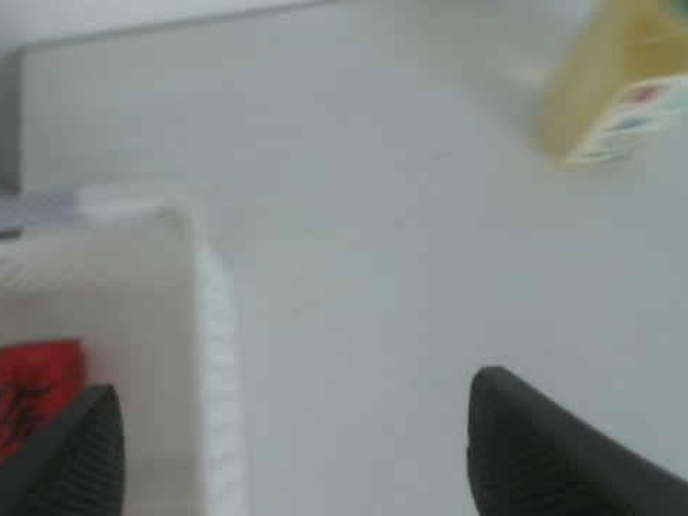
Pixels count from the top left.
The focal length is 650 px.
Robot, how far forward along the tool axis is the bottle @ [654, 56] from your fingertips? That'd be 20.0 cm.
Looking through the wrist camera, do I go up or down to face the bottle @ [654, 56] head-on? Camera frame says up.
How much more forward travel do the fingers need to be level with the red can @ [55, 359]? 25.1 cm.
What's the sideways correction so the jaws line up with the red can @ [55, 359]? Probably 14.2 cm left.
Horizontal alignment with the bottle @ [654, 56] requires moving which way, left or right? Pretty sure it's right.
